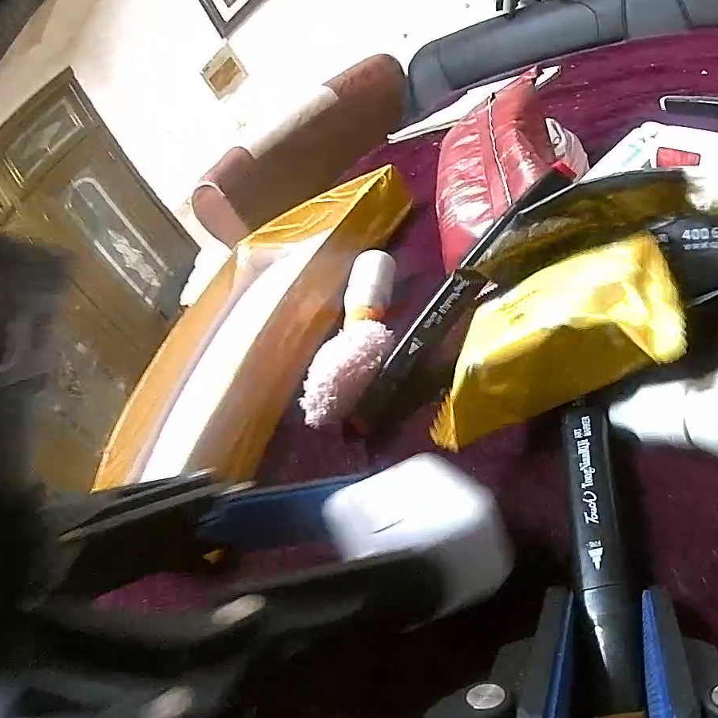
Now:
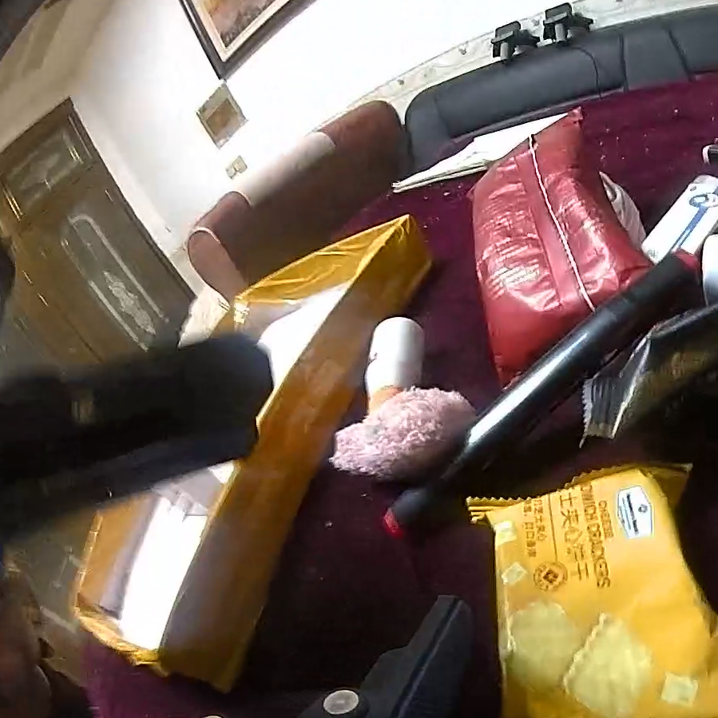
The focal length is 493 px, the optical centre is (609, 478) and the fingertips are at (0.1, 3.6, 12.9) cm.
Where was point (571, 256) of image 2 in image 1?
[508, 192]
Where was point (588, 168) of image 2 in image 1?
[534, 120]
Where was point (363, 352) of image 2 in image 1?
[345, 280]
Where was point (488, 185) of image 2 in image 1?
[452, 137]
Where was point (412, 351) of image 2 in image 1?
[384, 278]
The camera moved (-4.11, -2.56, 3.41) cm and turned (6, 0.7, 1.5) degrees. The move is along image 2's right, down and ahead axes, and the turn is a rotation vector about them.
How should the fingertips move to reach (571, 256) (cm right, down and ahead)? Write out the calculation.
Same point in image 1: (508, 192)
Lens distortion: too large to triangulate
Depth: about 19.4 cm
Right of the camera: about -1.6 cm
Down from the camera: about -9.4 cm
From the fingertips = (right, down, depth) - fingertips = (-1.6, -9.4, 19.4) - (0.1, 3.6, 12.9) = (-1.7, -13.0, 6.5) cm
Would closing now pinch that exact spot? no
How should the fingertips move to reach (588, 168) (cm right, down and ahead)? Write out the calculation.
Same point in image 1: (534, 120)
Lens distortion: too large to triangulate
Depth: about 21.9 cm
Right of the camera: about -1.1 cm
Down from the camera: about -16.1 cm
From the fingertips = (right, down, depth) - fingertips = (-1.1, -16.1, 21.9) - (0.1, 3.6, 12.9) = (-1.2, -19.7, 9.0) cm
Would closing now pinch that exact spot? no
